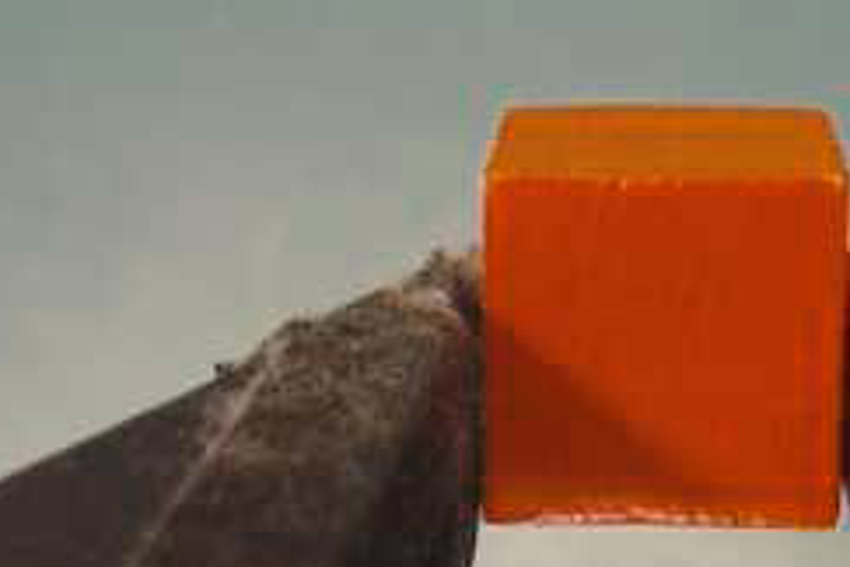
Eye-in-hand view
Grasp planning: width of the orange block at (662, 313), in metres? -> Around 0.022 metres across.
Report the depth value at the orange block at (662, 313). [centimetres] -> Roughly 13.5 centimetres from the viewpoint.
